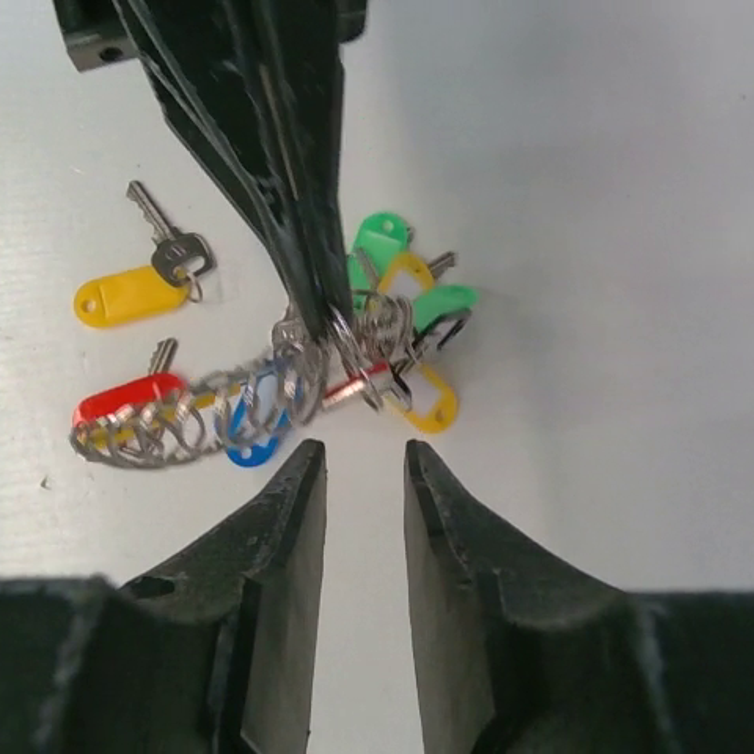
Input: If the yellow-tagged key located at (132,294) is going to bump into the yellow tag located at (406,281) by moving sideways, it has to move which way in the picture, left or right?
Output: Right.
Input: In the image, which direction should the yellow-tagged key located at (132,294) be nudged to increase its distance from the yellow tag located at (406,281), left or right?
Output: Left.
